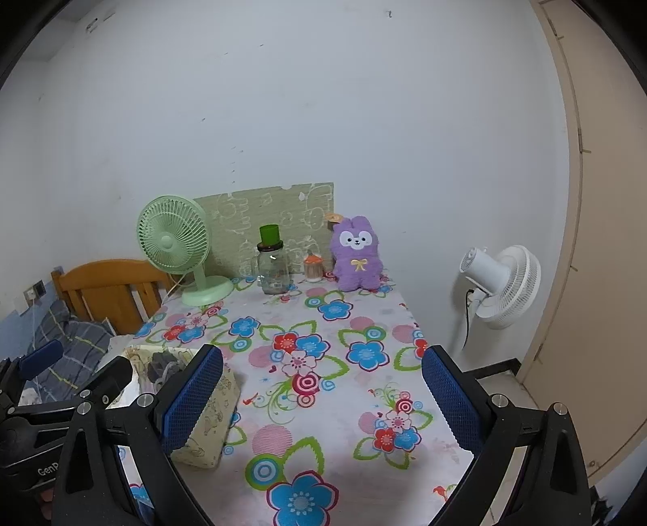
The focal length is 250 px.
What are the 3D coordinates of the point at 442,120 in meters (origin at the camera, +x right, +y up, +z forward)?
(0.384, 0.497, 0.608)

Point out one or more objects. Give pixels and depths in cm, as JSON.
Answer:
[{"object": "white fan", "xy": [501, 283], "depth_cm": 62.4}]

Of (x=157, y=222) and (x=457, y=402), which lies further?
(x=157, y=222)

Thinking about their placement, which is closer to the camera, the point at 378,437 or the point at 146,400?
the point at 146,400

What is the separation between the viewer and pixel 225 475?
9.22 inches

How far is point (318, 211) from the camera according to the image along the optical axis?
0.744 m

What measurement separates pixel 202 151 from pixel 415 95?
686 millimetres

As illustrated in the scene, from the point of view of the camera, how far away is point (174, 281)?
783 mm

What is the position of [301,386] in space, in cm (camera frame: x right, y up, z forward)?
(-3.4, -18.2, 39.0)

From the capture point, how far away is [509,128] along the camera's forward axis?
23.19 inches

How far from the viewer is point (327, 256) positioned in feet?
2.639

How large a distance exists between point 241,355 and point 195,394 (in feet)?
1.374

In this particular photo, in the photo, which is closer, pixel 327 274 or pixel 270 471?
pixel 270 471

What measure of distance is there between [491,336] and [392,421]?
977 millimetres

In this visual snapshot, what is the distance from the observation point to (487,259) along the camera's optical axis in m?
0.635

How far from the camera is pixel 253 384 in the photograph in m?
0.396

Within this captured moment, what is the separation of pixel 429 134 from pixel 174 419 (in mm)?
847

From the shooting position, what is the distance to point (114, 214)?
0.702m
